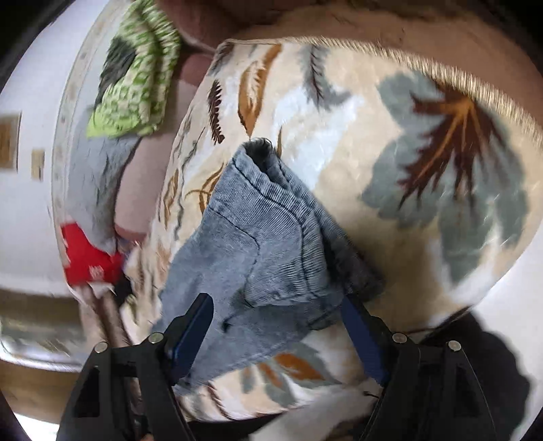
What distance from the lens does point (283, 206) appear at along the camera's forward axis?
0.16 meters

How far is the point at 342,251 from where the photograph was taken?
0.14m

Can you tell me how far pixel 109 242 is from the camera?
28.88 inches

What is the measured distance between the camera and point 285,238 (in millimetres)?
162

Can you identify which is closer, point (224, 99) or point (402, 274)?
point (402, 274)

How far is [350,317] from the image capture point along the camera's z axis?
0.323 feet

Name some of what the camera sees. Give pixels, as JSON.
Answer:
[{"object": "pants", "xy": [258, 251]}]

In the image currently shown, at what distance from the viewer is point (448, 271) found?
89 mm

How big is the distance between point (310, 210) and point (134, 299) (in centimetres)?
97.2

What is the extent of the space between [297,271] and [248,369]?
165 mm

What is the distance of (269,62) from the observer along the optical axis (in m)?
0.21

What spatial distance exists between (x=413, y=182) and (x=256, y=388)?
266 millimetres

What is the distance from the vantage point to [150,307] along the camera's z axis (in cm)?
61.6

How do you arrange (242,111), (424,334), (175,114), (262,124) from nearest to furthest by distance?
(424,334), (262,124), (242,111), (175,114)

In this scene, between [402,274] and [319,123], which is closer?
[402,274]

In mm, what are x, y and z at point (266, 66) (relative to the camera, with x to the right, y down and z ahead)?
(-11, -239, 217)

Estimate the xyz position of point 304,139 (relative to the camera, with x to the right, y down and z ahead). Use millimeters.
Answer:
(27, -90, 173)

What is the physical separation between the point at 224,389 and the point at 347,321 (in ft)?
0.90
